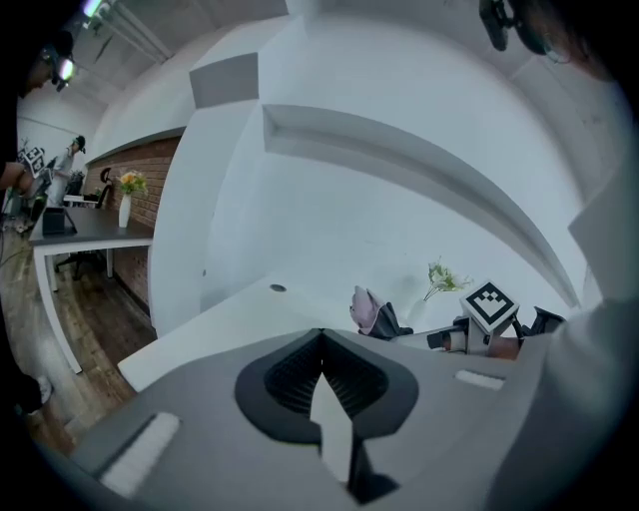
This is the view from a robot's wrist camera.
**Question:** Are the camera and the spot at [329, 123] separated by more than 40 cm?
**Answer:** Yes

